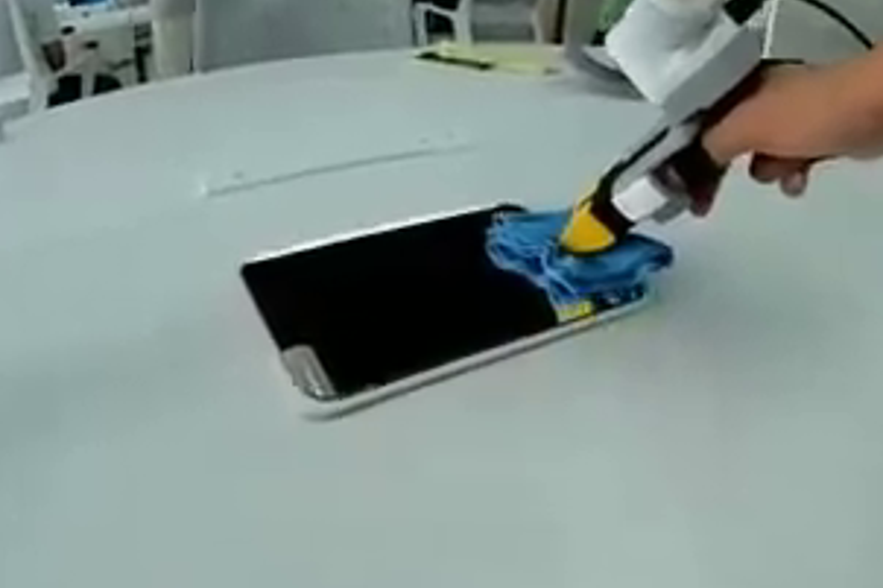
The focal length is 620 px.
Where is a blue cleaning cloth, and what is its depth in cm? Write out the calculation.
Pixel: (521, 238)
Endpoints: (490, 239), (642, 281)
Apparent size = √((642 - 490)² + (281 - 239)²) = 158 px
Real size ≈ 10.9 cm
Depth = focal length × real size / apparent size = 620 × 10.9 / 158 = 42.8 cm
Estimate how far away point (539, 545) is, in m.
0.252
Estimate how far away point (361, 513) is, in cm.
25.5
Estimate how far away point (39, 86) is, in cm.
150.6
